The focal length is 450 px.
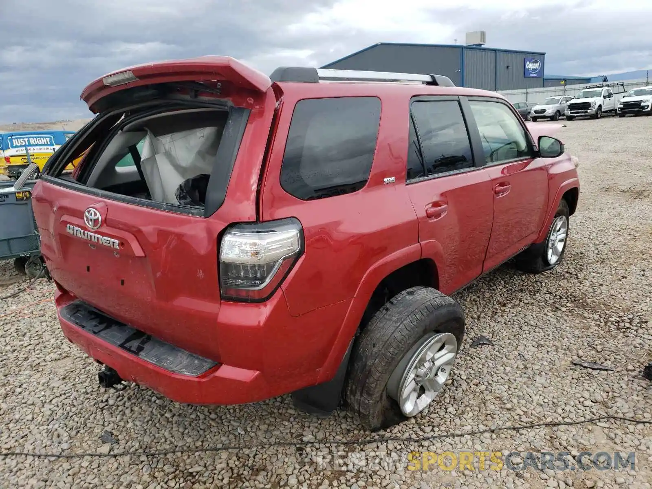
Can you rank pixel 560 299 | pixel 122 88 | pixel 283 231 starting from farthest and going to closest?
pixel 560 299 → pixel 122 88 → pixel 283 231

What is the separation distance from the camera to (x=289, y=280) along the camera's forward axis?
179 centimetres

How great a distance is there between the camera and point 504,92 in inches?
1495

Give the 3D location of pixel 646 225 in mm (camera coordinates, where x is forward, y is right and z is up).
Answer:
(6117, 4339, 262)

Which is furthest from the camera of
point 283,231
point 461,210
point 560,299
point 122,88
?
point 560,299

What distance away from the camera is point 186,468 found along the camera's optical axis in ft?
7.61

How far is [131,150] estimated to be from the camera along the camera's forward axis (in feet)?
9.48

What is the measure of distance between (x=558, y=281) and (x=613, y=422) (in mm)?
2126

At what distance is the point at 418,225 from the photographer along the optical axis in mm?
2383

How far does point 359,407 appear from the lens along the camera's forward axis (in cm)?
227

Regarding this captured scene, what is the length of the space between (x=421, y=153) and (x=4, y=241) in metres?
4.62

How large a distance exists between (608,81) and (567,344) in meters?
45.6

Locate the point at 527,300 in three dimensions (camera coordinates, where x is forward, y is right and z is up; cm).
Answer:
(404, 180, -50)

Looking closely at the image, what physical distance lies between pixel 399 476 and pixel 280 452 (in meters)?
0.63

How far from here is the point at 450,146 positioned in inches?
112

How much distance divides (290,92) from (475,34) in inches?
1896

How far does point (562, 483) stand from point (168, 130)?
2704mm

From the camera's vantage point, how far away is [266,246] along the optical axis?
173cm

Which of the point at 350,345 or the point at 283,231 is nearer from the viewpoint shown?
the point at 283,231

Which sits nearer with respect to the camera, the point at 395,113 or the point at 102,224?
the point at 102,224

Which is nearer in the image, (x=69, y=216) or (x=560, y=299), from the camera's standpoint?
(x=69, y=216)

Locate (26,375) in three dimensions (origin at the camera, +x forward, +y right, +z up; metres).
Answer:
(3.21, -2.13, -0.93)

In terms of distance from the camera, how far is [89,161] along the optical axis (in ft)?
9.05
